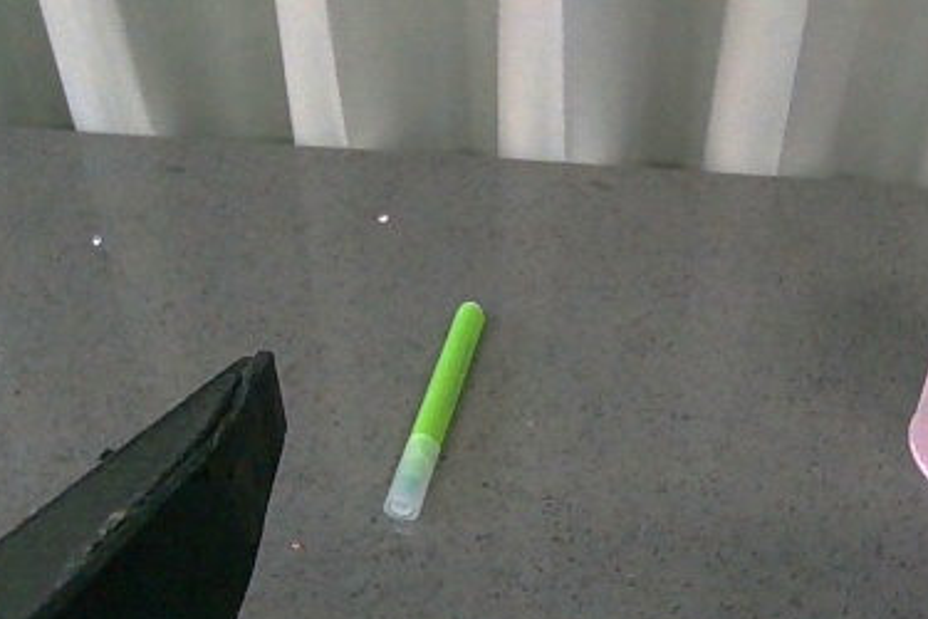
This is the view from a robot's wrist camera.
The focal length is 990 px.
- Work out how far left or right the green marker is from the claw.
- Left 8.2 centimeters
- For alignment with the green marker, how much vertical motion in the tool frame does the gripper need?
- Down 25.8 centimeters
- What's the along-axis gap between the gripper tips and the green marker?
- Approx. 24.0 centimeters
